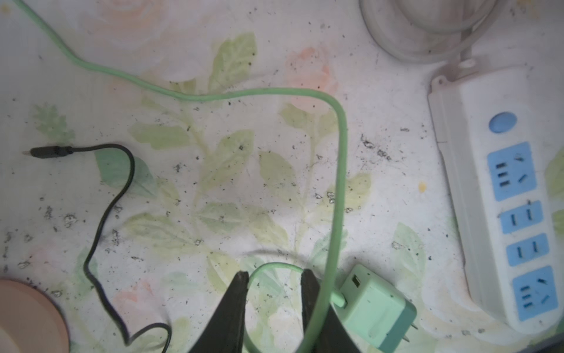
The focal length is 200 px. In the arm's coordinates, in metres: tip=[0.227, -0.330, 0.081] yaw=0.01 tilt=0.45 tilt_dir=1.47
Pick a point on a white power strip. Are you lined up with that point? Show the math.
White power strip: at (503, 199)
Going straight down, the gripper lands at: (268, 234)
Error right in the picture ≈ 0.169 m
Error up in the picture ≈ 0.030 m
Picture right, in the arm's axes = (cos(yaw), sin(yaw)) = (cos(0.01), sin(0.01)) = (1.000, 0.010)
Picture up, in the arm's axes = (-sin(yaw), cos(yaw)) = (-0.010, 1.000)
Move = error right * picture right + error up * picture up = 0.169 * (1.000, 0.010) + 0.030 * (-0.010, 1.000) = (0.169, 0.032) m
New position = tip + move = (0.227, -0.330) + (0.169, 0.032) = (0.396, -0.298) m
Length of the move = sqrt(0.169^2 + 0.032^2) = 0.172 m
Lined up (within 0.02 m)? 0.172 >= 0.02, so no
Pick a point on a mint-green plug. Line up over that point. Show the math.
Mint-green plug: at (375, 305)
Going straight down, the gripper lands at: (268, 234)
Error right in the picture ≈ 0.077 m
Error up in the picture ≈ -0.042 m
Picture right, in the arm's axes = (cos(yaw), sin(yaw)) = (cos(0.01), sin(0.01)) = (1.000, 0.010)
Picture up, in the arm's axes = (-sin(yaw), cos(yaw)) = (-0.010, 1.000)
Move = error right * picture right + error up * picture up = 0.077 * (1.000, 0.010) + (-0.042) * (-0.010, 1.000) = (0.077, -0.041) m
New position = tip + move = (0.227, -0.330) + (0.077, -0.041) = (0.304, -0.371) m
Length of the move = sqrt(0.077^2 + (-0.041)^2) = 0.087 m
Lined up to begin with (within 0.02 m)? 0.087 >= 0.02, so no
